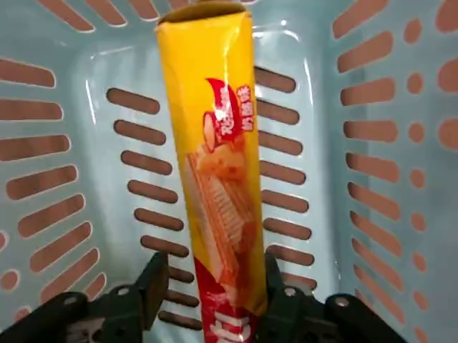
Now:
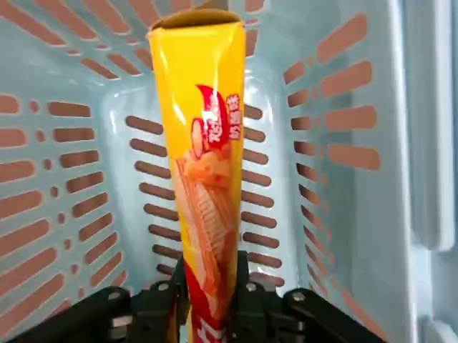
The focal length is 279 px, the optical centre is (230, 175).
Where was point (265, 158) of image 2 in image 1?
[298, 146]
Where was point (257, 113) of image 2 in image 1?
[289, 84]
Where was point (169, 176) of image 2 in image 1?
[168, 172]
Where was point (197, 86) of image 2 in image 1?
moved
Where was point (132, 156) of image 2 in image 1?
[117, 144]
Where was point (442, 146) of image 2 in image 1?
out of view
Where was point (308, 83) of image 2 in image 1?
[395, 20]
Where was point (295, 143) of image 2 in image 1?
[349, 124]
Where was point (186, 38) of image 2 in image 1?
moved
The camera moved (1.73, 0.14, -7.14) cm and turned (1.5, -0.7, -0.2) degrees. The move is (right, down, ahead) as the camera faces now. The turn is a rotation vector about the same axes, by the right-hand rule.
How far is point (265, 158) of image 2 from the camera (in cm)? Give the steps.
In image 1: (298, 146)
Lens distortion: small
Corrected for the turn = (298, 146) rotated by (-1.5, 0.7, 0.2) degrees = (302, 154)
Disparity in x = 302 - 265 = 37 px
Pixels from centre = 302 - 230 = 72 px
Depth = (focal length * move right - pixels from centre * move ahead) / disparity = (279 * 1.73 - 72 * (-7.14)) / 37 = (482.67 - (-514.08)) / 37 = 996.75 / 37 = 26.9 cm
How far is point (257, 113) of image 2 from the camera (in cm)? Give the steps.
In image 1: (289, 84)
Lens distortion: small
Corrected for the turn = (289, 84) rotated by (-1.5, 0.7, 0.2) degrees = (292, 92)
Disparity in x = 292 - 257 = 35 px
Pixels from centre = 292 - 230 = 62 px
Depth = (focal length * move right - pixels from centre * move ahead) / disparity = (279 * 1.73 - 62 * (-7.14)) / 35 = (482.67 - (-442.68)) / 35 = 925.35 / 35 = 26.4 cm
